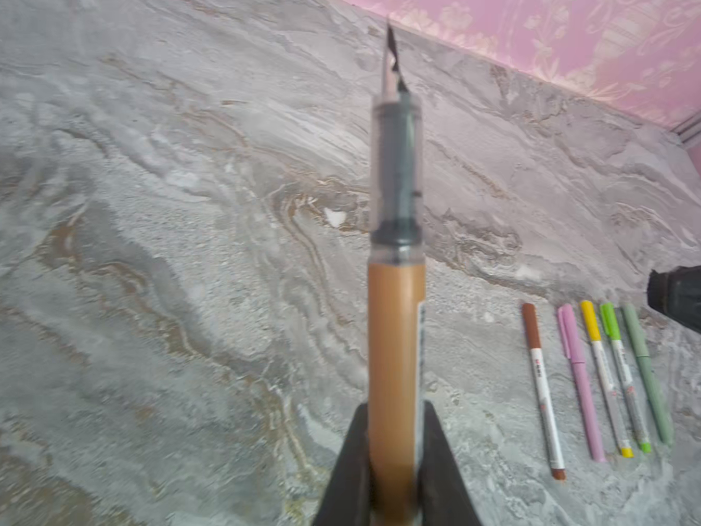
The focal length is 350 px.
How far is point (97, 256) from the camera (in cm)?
24.4
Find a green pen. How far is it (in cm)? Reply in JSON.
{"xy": [656, 398], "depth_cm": 37.9}
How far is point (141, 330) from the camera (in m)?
0.236
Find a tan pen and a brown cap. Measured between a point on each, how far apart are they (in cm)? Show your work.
Tan pen: pixel (396, 268), depth: about 6.8 cm
Brown cap: pixel (528, 307), depth: about 36.6 cm
Difference in the image plane: about 15.6 cm
Depth difference = 36.6 - 6.8 = 29.8 cm
Total distance = sqrt(difference in the image plane^2 + depth difference^2) = sqrt(15.6^2 + 29.8^2) = 33.6 cm
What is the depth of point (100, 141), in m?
0.279
